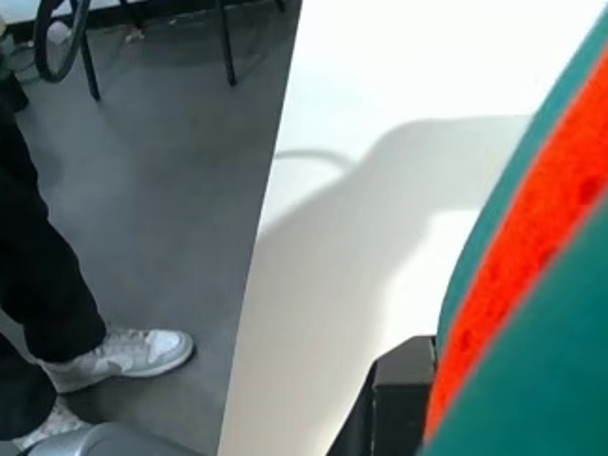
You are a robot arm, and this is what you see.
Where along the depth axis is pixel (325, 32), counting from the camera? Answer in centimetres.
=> The camera is separated from pixel (325, 32) by 58.9 centimetres.
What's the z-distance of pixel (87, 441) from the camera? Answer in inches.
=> Along the camera's viewing axis, pixel (87, 441) is 15.6 inches out.
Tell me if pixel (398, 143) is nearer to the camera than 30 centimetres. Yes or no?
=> no
